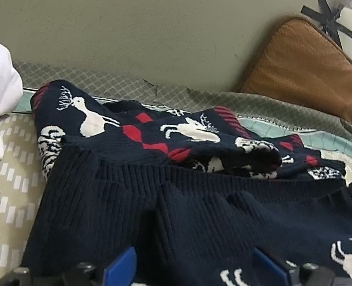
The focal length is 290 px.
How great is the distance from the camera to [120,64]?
46.9cm

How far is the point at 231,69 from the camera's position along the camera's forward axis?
1.745ft

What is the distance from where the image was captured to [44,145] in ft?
0.72

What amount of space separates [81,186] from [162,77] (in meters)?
0.37

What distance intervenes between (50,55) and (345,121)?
2.160 feet

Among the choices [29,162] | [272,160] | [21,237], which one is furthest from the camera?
[272,160]

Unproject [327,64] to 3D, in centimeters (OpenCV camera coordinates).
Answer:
(32.3, -18.2, 55.9)

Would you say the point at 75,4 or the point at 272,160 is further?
the point at 75,4

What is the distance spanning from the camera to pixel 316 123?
22.83 inches

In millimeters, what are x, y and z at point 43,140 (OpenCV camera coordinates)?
(-110, -5, 224)

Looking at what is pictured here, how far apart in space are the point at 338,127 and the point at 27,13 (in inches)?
26.17

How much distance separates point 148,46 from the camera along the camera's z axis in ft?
1.54

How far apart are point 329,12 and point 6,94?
0.60m

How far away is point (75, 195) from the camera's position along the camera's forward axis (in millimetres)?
154

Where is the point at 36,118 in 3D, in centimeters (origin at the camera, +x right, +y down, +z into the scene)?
(-13.0, -2.6, 25.0)

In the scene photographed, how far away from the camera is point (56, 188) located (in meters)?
0.15

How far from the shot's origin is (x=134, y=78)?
0.47 meters

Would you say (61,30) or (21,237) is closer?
(21,237)

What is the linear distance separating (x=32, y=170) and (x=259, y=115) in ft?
1.37

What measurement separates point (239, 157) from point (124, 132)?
108 millimetres

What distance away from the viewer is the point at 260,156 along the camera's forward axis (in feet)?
0.89

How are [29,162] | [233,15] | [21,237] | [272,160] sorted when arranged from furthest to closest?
[233,15]
[272,160]
[29,162]
[21,237]
